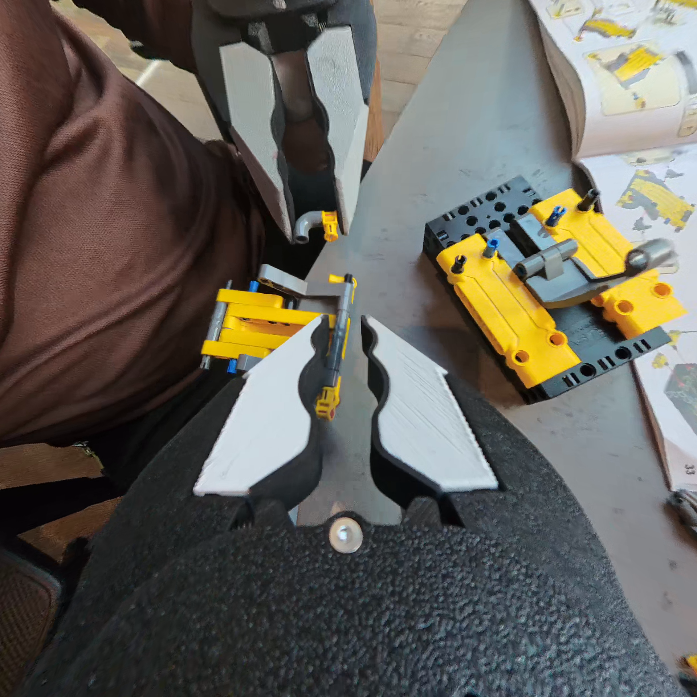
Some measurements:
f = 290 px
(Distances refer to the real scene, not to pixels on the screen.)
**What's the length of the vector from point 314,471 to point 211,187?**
27.3 cm

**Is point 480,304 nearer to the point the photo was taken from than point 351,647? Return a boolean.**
False

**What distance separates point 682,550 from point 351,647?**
16.5 cm

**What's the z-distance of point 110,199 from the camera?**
18.5 cm

